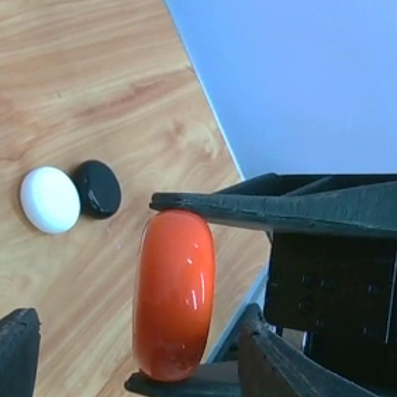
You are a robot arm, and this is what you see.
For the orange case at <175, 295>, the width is 2.0 centimetres.
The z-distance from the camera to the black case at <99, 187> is 44.1 centimetres.
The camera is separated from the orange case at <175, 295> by 13.7 centimetres.
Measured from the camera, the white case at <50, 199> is 39.2 centimetres away.
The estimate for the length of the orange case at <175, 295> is 4.6 centimetres.
